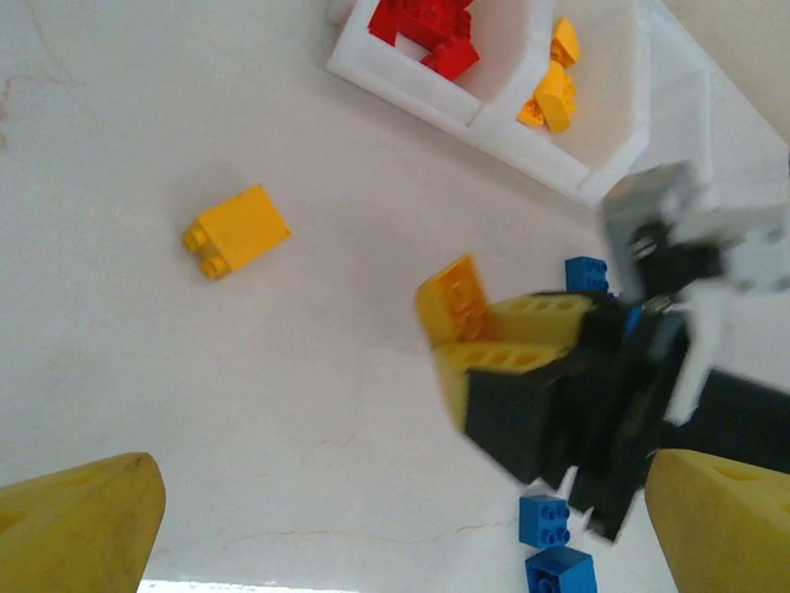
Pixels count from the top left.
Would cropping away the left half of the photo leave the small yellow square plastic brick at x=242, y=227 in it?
no

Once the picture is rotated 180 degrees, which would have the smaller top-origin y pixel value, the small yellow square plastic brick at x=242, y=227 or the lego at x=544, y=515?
the lego

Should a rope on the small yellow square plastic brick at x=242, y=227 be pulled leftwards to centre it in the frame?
no

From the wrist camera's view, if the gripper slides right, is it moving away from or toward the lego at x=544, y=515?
toward

